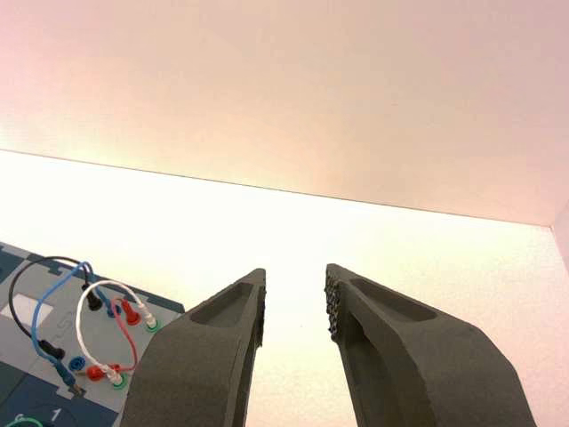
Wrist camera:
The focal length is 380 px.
Please compare pixel (451, 124) and pixel (415, 22) and say which is nearer to the camera. Tell me briefly.
The nearer one is pixel (415, 22).

How far back from the lens is pixel (187, 346)? Tell me briefly.
About 77 mm.

Tell me the distance from the viewpoint to pixel (458, 146). Tell me briefly.
I'd say 477 mm.

